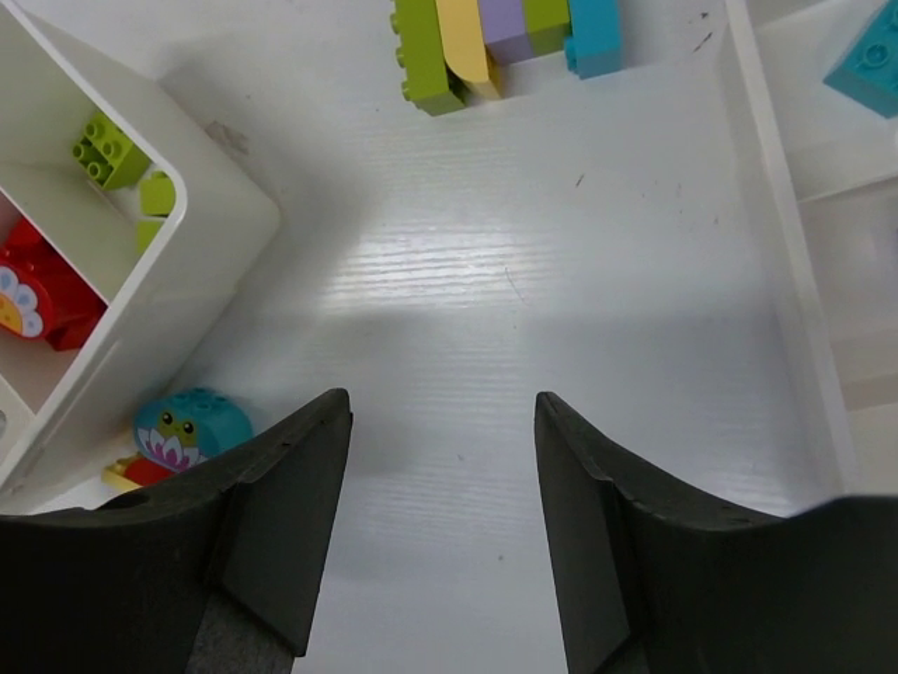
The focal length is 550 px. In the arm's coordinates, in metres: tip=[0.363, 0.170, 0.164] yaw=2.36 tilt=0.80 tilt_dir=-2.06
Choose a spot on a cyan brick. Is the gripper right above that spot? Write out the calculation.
Cyan brick: pixel (870, 63)
Where the gripper would land: (532, 339)
Error right in the image ≈ 0.135 m
Error up in the image ≈ 0.117 m
Image right, in the arm's axes = (cos(yaw), sin(yaw)) = (cos(2.36), sin(2.36)) = (-0.710, 0.704)
Image up, in the arm's axes = (-sin(yaw), cos(yaw)) = (-0.704, -0.710)
Move = error right * image right + error up * image up = 0.135 * (-0.710, 0.704) + 0.117 * (-0.704, -0.710) = (-0.178, 0.012) m
Goal = tip + move = (0.363, 0.170) + (-0.178, 0.012) = (0.185, 0.182) m
Length of the move = sqrt((-0.178)^2 + 0.012^2) = 0.178 m
Lined up (within 0.02 m)? 0.178 >= 0.02, so no
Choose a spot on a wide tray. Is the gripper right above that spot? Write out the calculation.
Wide tray: pixel (212, 212)
Where the gripper would land: (532, 339)
Error right in the image ≈ -0.134 m
Error up in the image ≈ 0.061 m
Image right, in the arm's axes = (cos(yaw), sin(yaw)) = (cos(2.36), sin(2.36)) = (-0.710, 0.704)
Image up, in the arm's axes = (-sin(yaw), cos(yaw)) = (-0.704, -0.710)
Move = error right * image right + error up * image up = -0.134 * (-0.710, 0.704) + 0.061 * (-0.704, -0.710) = (0.052, -0.138) m
Goal = tip + move = (0.363, 0.170) + (0.052, -0.138) = (0.415, 0.032) m
Length of the move = sqrt(0.052^2 + (-0.138)^2) = 0.147 m
Lined up (within 0.02 m)? 0.147 >= 0.02, so no
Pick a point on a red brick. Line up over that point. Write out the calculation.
Red brick: pixel (42, 294)
Where the gripper would land: (532, 339)
Error right in the image ≈ -0.251 m
Error up in the image ≈ 0.021 m
Image right, in the arm's axes = (cos(yaw), sin(yaw)) = (cos(2.36), sin(2.36)) = (-0.710, 0.704)
Image up, in the arm's axes = (-sin(yaw), cos(yaw)) = (-0.704, -0.710)
Move = error right * image right + error up * image up = -0.251 * (-0.710, 0.704) + 0.021 * (-0.704, -0.710) = (0.163, -0.192) m
Goal = tip + move = (0.363, 0.170) + (0.163, -0.192) = (0.526, -0.022) m
Length of the move = sqrt(0.163^2 + (-0.192)^2) = 0.252 m
Lined up before moving (within 0.02 m)? 0.252 >= 0.02, so no
